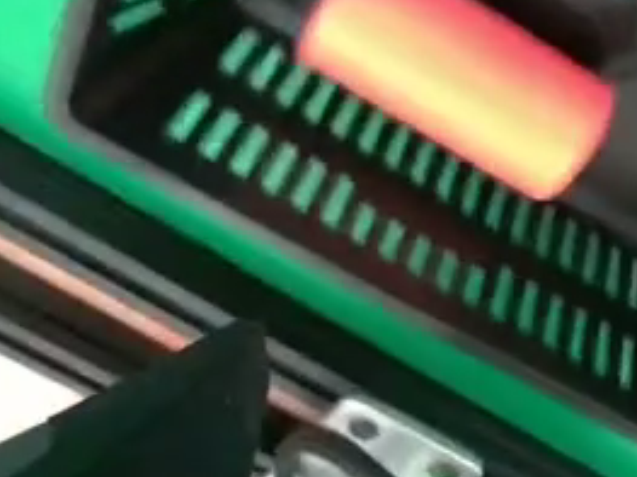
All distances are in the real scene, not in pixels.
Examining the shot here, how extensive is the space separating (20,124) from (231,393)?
17.1 cm

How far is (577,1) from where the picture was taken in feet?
0.532

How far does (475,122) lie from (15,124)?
0.477 ft

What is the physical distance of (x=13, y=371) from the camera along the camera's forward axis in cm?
29.9

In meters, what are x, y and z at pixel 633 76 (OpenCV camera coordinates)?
(0.071, -0.037, 0.168)

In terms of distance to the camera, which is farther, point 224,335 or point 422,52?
point 422,52

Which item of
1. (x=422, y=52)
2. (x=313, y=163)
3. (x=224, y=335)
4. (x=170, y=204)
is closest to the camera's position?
(x=224, y=335)

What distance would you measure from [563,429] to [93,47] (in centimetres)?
18.9

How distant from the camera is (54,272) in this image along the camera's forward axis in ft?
0.866

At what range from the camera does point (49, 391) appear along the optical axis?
29.5 cm

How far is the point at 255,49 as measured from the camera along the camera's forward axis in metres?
0.183

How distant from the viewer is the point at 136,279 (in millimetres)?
248

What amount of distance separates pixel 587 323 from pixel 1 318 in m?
0.186

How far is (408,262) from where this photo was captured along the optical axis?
17.0cm

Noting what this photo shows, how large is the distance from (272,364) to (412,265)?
0.095m

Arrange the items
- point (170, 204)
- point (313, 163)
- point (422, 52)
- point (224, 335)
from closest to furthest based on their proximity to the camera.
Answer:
1. point (224, 335)
2. point (422, 52)
3. point (313, 163)
4. point (170, 204)

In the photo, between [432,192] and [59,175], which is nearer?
[432,192]

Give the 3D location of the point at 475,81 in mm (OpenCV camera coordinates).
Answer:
(31, -31, 151)

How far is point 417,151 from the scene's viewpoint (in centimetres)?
18.4

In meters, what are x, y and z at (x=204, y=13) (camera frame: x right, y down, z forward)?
(-0.024, -0.050, 0.179)

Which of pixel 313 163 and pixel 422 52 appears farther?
pixel 313 163

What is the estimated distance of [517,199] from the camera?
187mm
